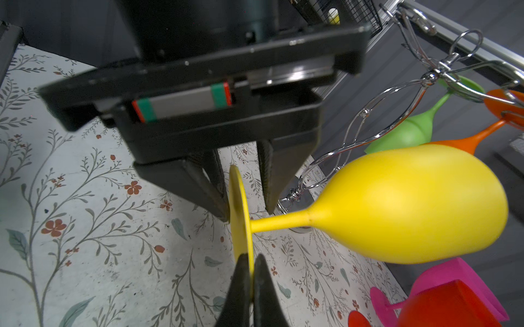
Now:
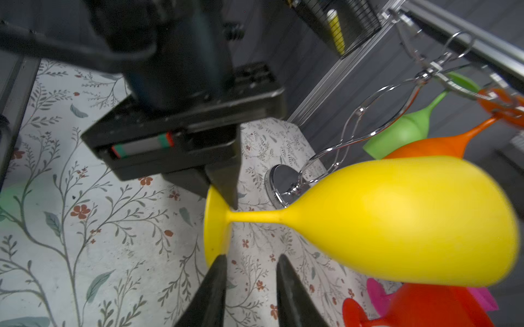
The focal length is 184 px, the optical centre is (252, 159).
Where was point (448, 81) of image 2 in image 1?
[456, 82]
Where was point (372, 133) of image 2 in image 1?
[377, 136]
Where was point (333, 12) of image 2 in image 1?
[334, 11]
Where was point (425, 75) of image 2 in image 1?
[432, 76]
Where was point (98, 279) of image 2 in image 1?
[74, 310]
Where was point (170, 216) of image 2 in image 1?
[162, 229]
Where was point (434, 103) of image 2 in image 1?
[437, 106]
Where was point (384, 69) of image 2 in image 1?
[380, 72]
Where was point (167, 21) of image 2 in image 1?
moved
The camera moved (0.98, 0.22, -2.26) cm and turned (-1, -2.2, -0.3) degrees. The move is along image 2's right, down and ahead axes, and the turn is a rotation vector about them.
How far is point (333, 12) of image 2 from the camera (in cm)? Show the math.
In image 1: (334, 11)
Lens distortion: small, but non-square pixels can throw off triangulation
Depth ≈ 32.1 cm
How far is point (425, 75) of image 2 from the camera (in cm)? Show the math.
In image 1: (432, 76)
Lens distortion: small
With the camera's turn undone = (432, 76) rotated by (1, 2.2, 0.3) degrees = (448, 70)
Disparity in x = 448 - 425 = 23 px
Pixels from centre = 448 - 252 = 196 px
Depth = (focal length · move right - pixels from centre · move ahead) / disparity = (184 · 0.98 - 196 · (-2.26)) / 23 = (180.32 - (-442.96)) / 23 = 623.28 / 23 = 27.1 cm
